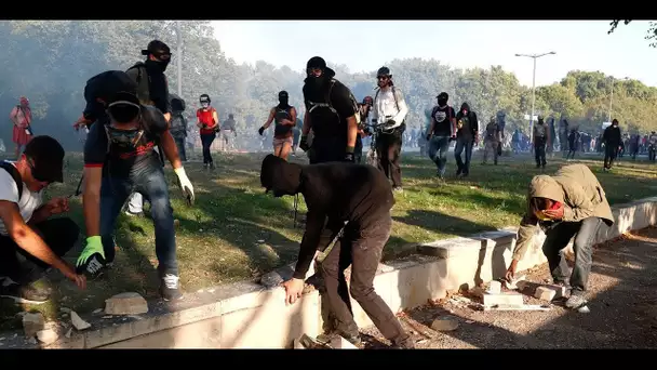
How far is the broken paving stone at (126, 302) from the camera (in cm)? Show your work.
Endpoints: (105, 303), (147, 303)
Actual span: about 23.9 cm
Apparent span = 147 - 105 = 42 px
Focal length: about 570 px
Distance from the camera = focal length * actual span / apparent span = 570 * 23.9 / 42 = 324.4 cm
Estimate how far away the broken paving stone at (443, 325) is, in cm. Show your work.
Endpoints: (431, 324), (459, 324)
Actual span: about 21.2 cm
Apparent span = 459 - 431 = 28 px
Distance from the camera = focal length * actual span / apparent span = 570 * 21.2 / 28 = 431.6 cm
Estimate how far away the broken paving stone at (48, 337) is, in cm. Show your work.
Endpoints: (35, 336), (59, 336)
Actual span: about 11.3 cm
Apparent span = 59 - 35 = 24 px
Distance from the camera = focal length * actual span / apparent span = 570 * 11.3 / 24 = 268.4 cm
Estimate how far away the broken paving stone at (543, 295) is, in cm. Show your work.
Endpoints: (534, 291), (556, 296)
Actual span: about 19.5 cm
Apparent span = sqrt((556 - 534)^2 + (296 - 291)^2) = 23 px
Distance from the camera = focal length * actual span / apparent span = 570 * 19.5 / 23 = 483.3 cm
